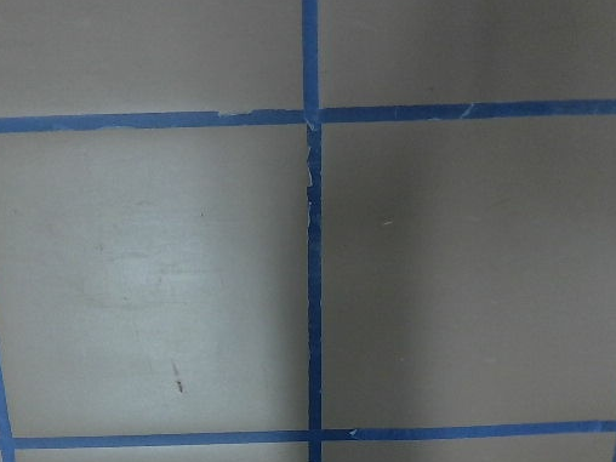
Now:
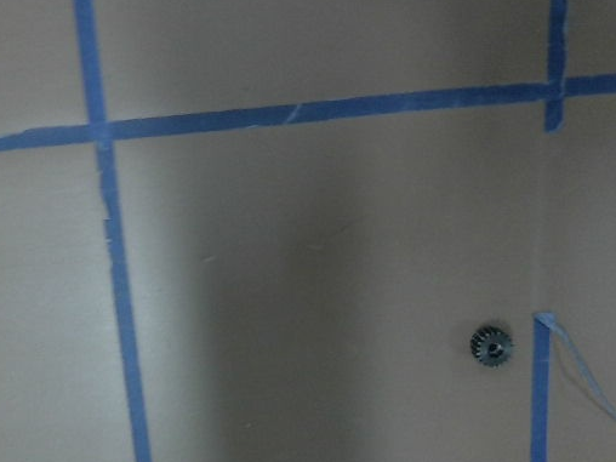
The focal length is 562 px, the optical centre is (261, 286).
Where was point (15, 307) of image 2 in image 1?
[227, 253]
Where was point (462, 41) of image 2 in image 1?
[605, 62]
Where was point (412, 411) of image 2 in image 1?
[533, 354]
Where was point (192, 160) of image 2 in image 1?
[383, 143]
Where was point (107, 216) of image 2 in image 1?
[310, 184]
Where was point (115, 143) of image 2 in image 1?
[323, 126]
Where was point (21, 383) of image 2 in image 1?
[223, 315]
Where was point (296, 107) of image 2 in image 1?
[470, 106]
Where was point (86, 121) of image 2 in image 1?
[302, 107]
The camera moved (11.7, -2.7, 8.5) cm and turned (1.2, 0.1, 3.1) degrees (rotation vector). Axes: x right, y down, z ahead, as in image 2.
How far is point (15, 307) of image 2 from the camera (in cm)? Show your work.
Same point in image 1: (227, 253)
Lens distortion: small
With the camera's turn undone = (227, 253) rotated by (-1.2, -0.1, -3.1) degrees = (225, 267)
Shift in x = 225 - 15 = 210 px
Pixels from centre = 225 - 261 = -36 px
Depth = (focal length * move right - pixels from centre * move ahead) / shift = (562 * 11.7 - (-36) * 8.5) / 210 = (6575.4 - (-306)) / 210 = 6881.4 / 210 = 32.8 cm
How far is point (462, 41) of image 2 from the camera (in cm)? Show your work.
Same point in image 1: (605, 62)
Lens distortion: small
With the camera's turn undone = (605, 62) rotated by (-1.2, -0.1, -3.1) degrees = (589, 58)
Shift in x = 589 - 462 = 127 px
Pixels from centre = 589 - 261 = 328 px
Depth = (focal length * move right - pixels from centre * move ahead) / shift = (562 * 11.7 - 328 * 8.5) / 127 = (6575.4 - 2788) / 127 = 3787.4 / 127 = 29.8 cm
